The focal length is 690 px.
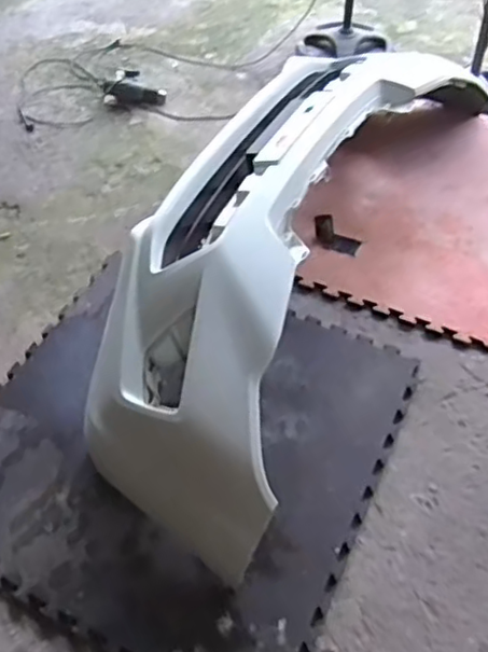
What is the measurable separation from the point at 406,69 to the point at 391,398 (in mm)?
991

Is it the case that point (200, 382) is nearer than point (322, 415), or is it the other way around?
point (200, 382)

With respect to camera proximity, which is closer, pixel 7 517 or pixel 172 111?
pixel 7 517

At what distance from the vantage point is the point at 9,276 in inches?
84.03

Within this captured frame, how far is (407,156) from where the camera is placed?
7.519 feet

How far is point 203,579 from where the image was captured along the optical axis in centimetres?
151.1

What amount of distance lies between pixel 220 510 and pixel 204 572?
6.97 inches

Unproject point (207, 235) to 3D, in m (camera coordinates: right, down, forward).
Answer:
(-0.087, -0.211, 1.569)

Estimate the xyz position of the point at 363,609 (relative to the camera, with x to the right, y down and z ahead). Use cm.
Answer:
(25.2, 60.0, 149.3)

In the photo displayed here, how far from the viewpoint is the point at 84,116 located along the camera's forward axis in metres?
2.591

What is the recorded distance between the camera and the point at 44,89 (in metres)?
2.697

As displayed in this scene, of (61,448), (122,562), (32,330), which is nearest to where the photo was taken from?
(122,562)

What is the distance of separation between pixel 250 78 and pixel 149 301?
57.49 inches

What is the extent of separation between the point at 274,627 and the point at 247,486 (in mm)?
316

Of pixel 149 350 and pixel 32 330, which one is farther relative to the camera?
pixel 32 330

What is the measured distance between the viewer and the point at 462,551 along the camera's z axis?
5.201 ft

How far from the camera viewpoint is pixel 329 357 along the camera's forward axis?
1.879 m

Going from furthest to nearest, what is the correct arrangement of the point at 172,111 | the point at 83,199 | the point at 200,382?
the point at 172,111
the point at 83,199
the point at 200,382

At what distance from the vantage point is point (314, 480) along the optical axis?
166.6 centimetres

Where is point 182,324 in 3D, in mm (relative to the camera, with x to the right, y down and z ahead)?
(-137, -6, 1506)

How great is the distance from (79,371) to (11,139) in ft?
3.717

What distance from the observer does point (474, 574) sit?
1555mm

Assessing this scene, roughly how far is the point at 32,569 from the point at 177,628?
13.69 inches
